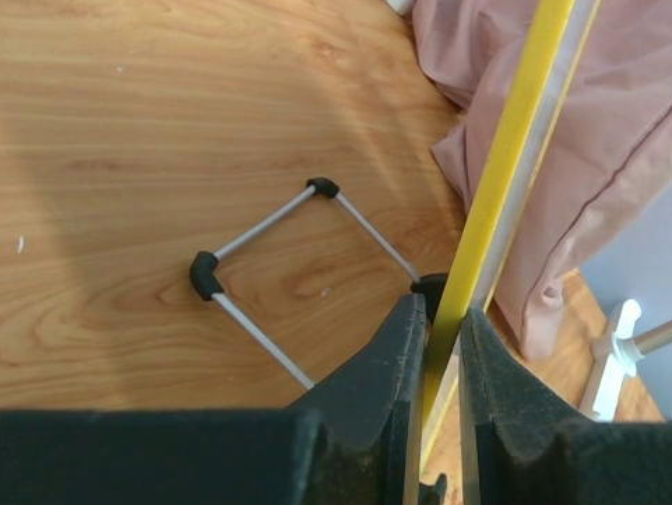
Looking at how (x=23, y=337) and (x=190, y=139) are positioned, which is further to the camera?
(x=190, y=139)

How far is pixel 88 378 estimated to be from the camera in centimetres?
24.4

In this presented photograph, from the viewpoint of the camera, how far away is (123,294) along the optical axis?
0.893 feet

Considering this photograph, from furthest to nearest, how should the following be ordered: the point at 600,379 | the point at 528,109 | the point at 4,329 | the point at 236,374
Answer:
the point at 600,379 > the point at 236,374 > the point at 4,329 > the point at 528,109

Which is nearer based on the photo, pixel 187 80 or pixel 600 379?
pixel 187 80

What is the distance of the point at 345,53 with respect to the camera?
0.55m

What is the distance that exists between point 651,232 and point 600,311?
5.20 inches

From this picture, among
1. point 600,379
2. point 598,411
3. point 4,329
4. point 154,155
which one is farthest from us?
point 600,379

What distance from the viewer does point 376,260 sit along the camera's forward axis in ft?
1.39

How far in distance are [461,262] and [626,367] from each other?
2.007ft

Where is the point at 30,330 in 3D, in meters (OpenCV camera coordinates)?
(-0.108, 0.028, 0.238)

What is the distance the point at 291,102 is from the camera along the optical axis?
0.45 metres

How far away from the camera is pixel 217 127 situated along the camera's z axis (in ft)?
1.21

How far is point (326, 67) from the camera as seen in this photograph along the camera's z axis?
0.51 metres

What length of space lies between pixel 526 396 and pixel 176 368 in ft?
0.70

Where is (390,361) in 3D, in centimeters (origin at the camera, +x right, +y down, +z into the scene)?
(0.9, 1.8, 10.0)

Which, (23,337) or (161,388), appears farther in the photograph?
(161,388)

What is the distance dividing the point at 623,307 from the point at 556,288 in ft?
0.98

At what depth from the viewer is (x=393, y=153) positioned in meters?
0.53

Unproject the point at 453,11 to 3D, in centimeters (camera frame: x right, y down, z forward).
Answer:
(13.9, -28.7, 70.0)

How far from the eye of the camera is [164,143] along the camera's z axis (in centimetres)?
33.3

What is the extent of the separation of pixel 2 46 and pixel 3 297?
12.2 centimetres

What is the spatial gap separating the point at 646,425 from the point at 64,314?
24.9 centimetres
